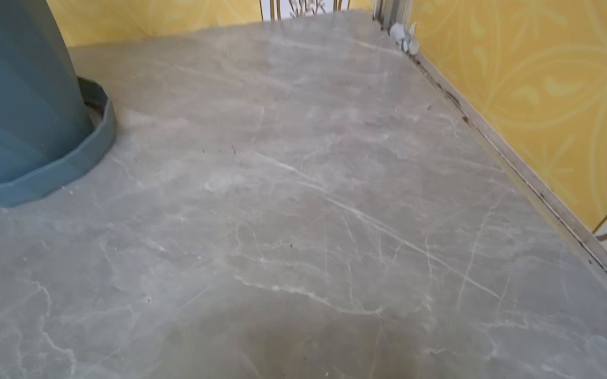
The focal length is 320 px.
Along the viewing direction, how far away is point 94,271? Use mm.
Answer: Roughly 183 mm from the viewpoint.
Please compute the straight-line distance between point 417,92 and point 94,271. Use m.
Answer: 0.301 m or so.
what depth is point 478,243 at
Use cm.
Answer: Roughly 20.3 cm.
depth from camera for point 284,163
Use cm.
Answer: It's 24.8 cm away.
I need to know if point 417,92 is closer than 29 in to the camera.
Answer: yes
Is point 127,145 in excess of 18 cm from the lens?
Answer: yes
